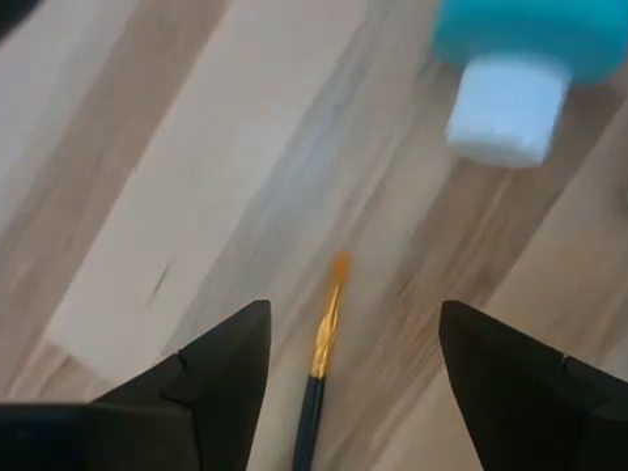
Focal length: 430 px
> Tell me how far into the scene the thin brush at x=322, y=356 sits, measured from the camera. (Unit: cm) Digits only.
15
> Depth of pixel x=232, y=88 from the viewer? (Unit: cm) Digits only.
15
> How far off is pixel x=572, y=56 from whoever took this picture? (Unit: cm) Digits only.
10
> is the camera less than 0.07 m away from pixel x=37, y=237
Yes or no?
No
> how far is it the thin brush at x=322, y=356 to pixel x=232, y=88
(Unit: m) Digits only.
0.10
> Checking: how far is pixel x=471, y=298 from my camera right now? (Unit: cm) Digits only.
14
